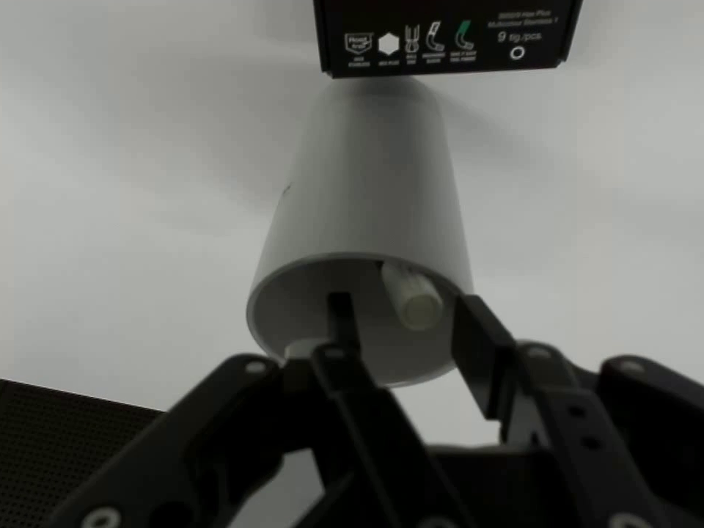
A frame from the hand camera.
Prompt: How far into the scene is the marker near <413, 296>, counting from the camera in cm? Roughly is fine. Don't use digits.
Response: Seventeen centimetres.

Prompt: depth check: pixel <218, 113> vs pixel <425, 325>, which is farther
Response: Pixel <218, 113>.

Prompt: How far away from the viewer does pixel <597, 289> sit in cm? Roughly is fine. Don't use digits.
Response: Thirty-six centimetres.

